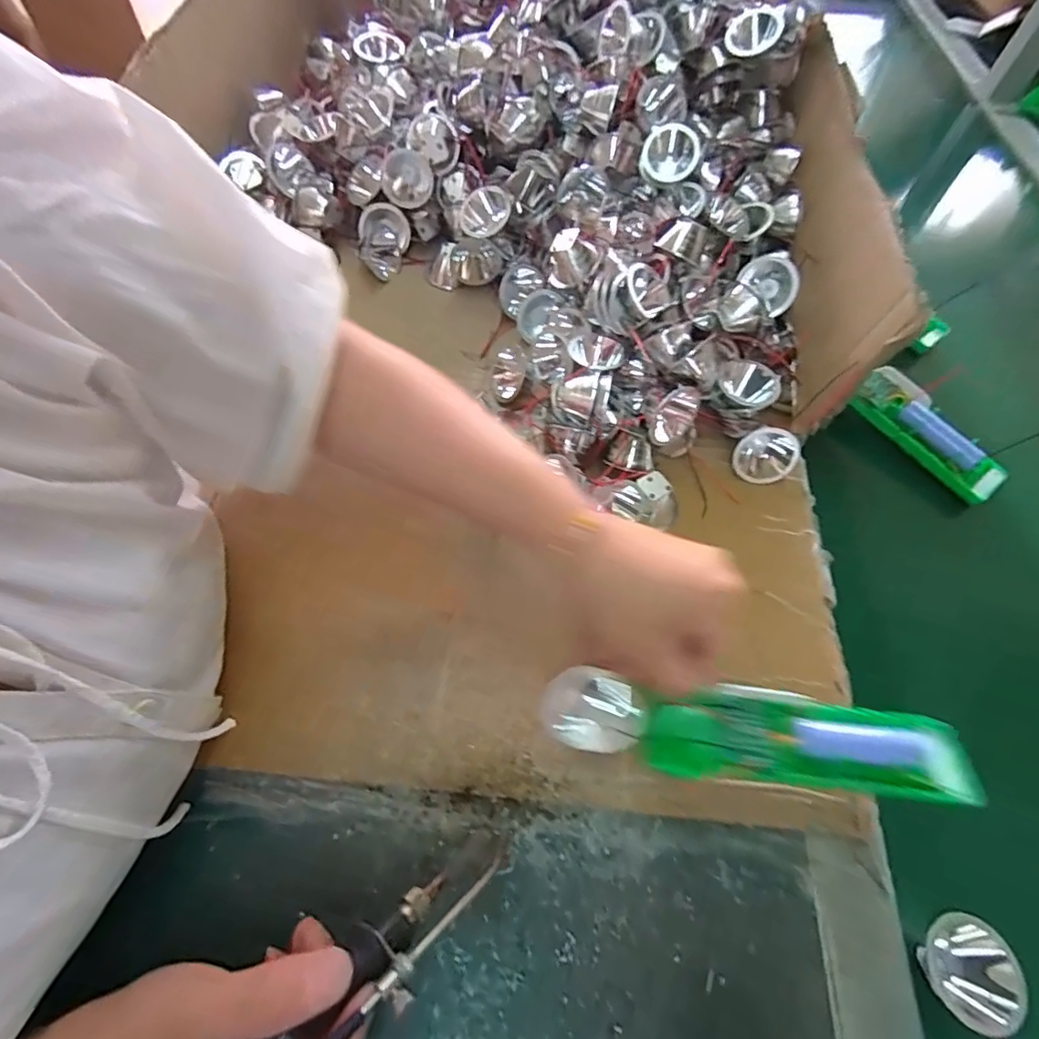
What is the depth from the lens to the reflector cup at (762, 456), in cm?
41.1
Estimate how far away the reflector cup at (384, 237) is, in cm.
47.8
